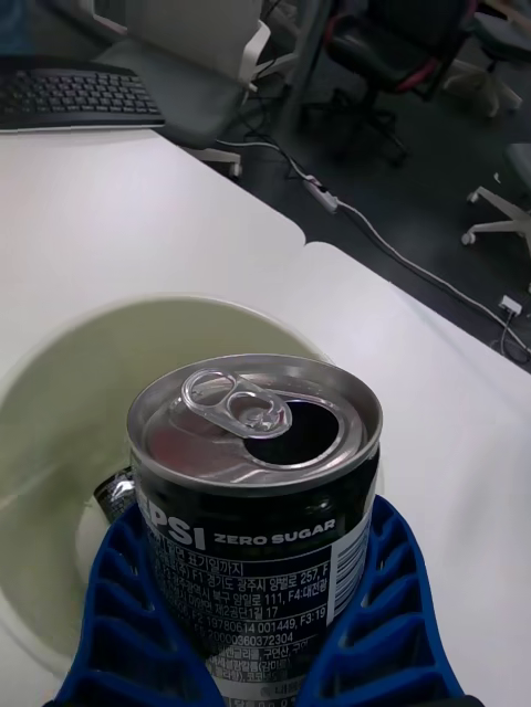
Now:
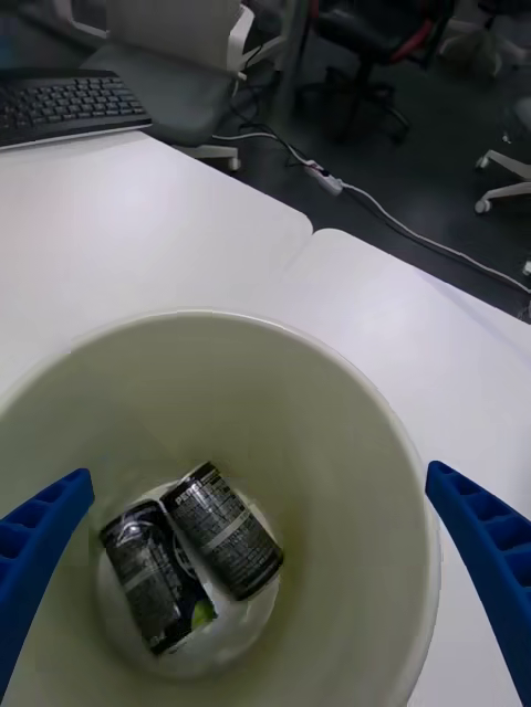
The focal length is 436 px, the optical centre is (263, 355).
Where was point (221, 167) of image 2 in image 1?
[224, 171]
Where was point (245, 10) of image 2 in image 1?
[262, 26]
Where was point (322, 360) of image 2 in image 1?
[304, 351]
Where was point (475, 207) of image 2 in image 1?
[461, 238]
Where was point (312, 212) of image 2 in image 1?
[306, 225]
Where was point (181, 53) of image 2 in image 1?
[196, 58]
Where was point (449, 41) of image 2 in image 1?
[453, 79]
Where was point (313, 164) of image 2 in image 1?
[312, 179]
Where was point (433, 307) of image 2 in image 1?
[408, 325]
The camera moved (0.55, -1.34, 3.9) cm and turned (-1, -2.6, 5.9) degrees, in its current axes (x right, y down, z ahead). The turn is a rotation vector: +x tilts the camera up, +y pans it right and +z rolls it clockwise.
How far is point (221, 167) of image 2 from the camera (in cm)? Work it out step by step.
Same point in image 1: (224, 171)
Lens distortion: small
With the camera's turn undone = (224, 171) rotated by (1, 2.6, -5.9) degrees = (224, 167)
Disparity in x = 224 - 221 = 3 px, too small to triangulate
Estimated depth: about 200.9 cm
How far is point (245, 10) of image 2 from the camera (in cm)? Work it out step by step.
Same point in image 1: (262, 26)
Lens distortion: too large to triangulate
Estimated depth: about 145.2 cm
